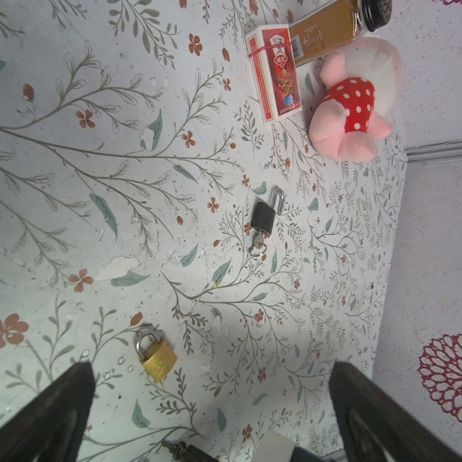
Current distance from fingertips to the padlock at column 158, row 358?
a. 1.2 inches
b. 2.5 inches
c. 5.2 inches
c. 5.2 inches

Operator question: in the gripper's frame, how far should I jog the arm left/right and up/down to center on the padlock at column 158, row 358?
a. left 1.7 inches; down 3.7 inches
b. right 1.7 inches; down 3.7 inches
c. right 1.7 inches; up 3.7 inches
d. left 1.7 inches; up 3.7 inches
a. left 1.7 inches; down 3.7 inches

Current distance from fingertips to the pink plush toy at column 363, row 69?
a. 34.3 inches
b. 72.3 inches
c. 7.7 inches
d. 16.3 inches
d. 16.3 inches

